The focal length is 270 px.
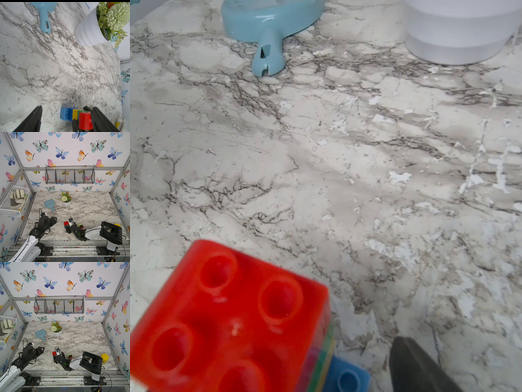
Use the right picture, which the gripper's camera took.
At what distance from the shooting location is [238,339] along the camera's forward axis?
0.200 feet

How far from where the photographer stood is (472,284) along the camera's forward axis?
0.502 ft

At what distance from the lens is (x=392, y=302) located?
0.149 m

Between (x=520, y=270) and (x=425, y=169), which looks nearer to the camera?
(x=520, y=270)

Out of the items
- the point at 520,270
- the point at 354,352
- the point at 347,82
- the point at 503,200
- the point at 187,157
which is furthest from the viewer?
the point at 347,82

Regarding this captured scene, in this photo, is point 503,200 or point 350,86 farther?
point 350,86

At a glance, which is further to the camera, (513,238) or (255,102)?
(255,102)

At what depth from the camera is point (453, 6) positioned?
0.737 ft

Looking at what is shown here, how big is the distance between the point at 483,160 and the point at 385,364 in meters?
0.145

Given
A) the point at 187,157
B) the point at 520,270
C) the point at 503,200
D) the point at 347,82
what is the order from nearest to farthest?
the point at 520,270
the point at 503,200
the point at 187,157
the point at 347,82

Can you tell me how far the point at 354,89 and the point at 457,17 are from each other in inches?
3.58

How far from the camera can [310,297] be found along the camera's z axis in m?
0.068

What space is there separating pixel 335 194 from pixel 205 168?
112mm

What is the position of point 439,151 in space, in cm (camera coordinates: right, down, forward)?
(8.1, -3.0, 20.8)

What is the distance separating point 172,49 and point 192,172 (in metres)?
0.226

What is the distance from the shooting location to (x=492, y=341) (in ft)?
0.451

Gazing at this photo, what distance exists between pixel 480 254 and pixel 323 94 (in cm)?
17.8

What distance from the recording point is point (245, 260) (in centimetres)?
7.0

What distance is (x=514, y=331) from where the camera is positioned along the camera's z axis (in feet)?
0.458

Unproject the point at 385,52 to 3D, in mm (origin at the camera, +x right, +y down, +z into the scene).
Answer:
(58, -137, 286)

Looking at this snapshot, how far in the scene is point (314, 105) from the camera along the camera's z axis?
0.817ft

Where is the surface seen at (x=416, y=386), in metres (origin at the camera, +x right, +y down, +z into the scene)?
(0.026, 0.051, 0.078)

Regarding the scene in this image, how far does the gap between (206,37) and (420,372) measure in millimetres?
407
